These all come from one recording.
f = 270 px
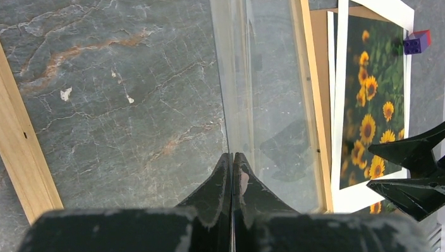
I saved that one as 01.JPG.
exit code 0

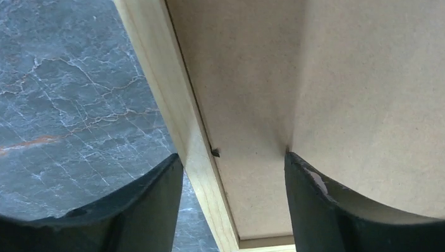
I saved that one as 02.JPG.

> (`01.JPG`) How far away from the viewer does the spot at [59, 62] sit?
About 8.1 inches.
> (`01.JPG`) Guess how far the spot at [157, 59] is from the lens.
Depth: 9.8 inches.
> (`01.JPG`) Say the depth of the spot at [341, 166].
Roughly 17.0 inches.
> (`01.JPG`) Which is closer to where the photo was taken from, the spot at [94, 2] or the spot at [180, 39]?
The spot at [94, 2] is in front.
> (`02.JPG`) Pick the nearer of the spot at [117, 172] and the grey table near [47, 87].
It looks like the grey table near [47, 87] is nearer.
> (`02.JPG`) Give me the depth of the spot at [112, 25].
4.4 inches, roughly.
